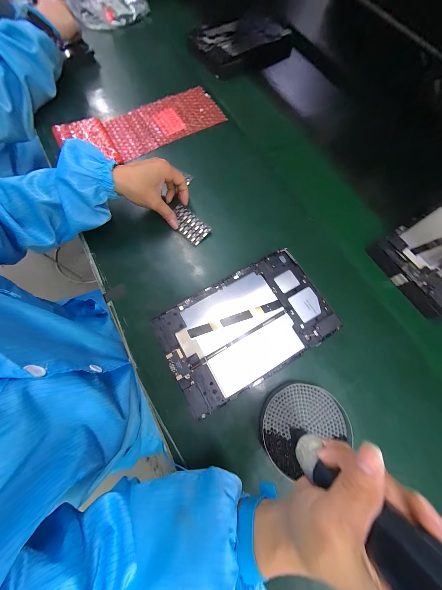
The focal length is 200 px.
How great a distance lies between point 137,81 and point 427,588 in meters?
1.01

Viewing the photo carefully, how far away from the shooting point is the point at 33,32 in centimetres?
37.3

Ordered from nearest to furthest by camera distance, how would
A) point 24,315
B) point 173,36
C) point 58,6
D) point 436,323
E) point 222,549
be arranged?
point 222,549 → point 24,315 → point 436,323 → point 58,6 → point 173,36

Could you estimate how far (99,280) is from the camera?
1.086ft

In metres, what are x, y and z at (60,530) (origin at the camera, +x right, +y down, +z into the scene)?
(-0.162, 0.239, 0.202)

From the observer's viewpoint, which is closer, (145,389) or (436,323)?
(145,389)

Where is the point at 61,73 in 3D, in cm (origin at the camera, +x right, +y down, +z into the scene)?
(-35.7, -49.4, 44.5)

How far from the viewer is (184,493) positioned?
0.21 metres

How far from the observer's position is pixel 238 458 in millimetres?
274

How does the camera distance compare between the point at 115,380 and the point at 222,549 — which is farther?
the point at 115,380

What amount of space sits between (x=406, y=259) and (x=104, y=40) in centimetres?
92.6

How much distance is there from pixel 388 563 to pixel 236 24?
3.144ft

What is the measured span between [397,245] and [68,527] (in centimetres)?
57.5

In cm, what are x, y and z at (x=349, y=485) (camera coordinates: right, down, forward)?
(8.6, 12.7, 13.3)

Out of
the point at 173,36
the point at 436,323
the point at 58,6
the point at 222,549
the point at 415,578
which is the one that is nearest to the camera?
the point at 415,578

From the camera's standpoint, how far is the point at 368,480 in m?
0.13

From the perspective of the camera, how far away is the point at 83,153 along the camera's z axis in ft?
0.90

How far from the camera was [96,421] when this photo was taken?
0.953 feet

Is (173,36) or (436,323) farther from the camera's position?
(173,36)

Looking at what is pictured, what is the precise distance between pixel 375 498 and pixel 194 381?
0.634ft

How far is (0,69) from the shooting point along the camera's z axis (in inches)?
14.38

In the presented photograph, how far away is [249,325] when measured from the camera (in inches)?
11.59

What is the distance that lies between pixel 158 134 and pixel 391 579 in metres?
0.62
